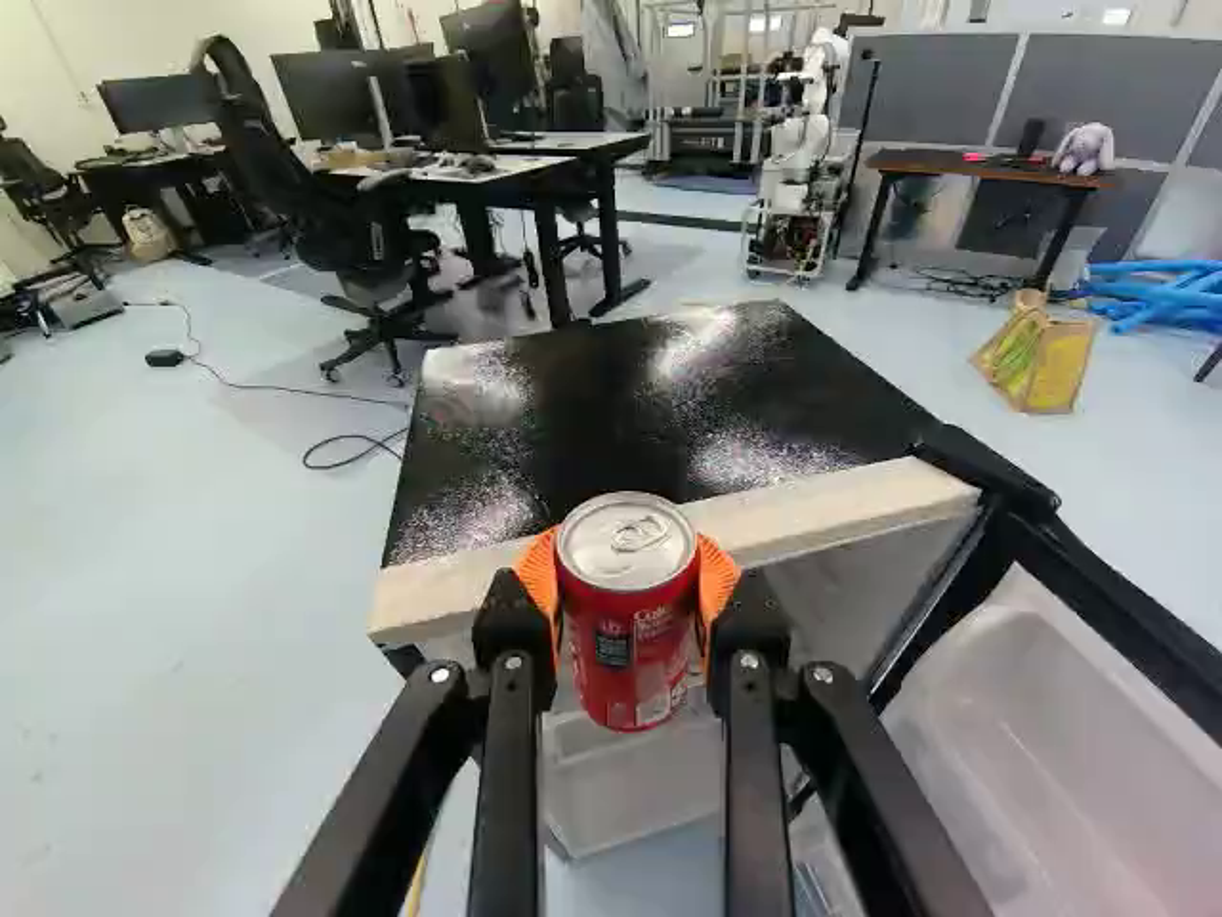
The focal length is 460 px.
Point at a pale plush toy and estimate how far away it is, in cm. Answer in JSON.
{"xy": [1083, 148], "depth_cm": 193.8}
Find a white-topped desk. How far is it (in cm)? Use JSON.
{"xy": [476, 176], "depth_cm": 170.1}
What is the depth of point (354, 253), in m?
1.753
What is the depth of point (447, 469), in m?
0.383
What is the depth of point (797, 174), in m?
2.468
